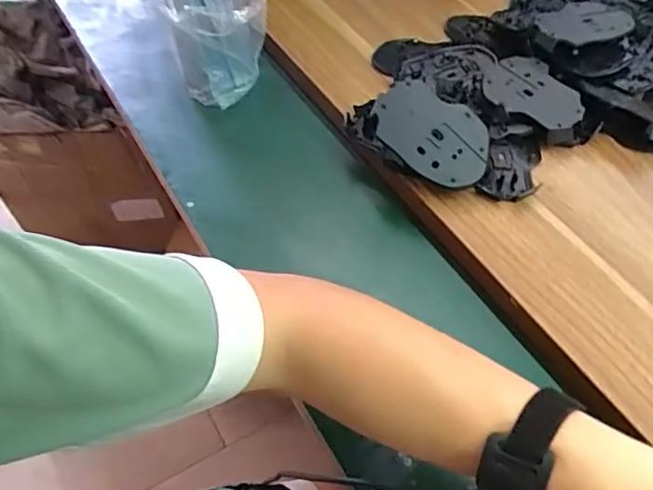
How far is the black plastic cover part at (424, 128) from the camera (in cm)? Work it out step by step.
Edges: (374, 102), (486, 167)
True size ≈ 11.3 cm
Apparent size = √((486 − 374)² + (167 − 102)²) = 129 px
Focal length ≈ 590 px
Distance from the camera = focal length × true size ÷ apparent size = 590 × 11.3 ÷ 129 = 51.7 cm
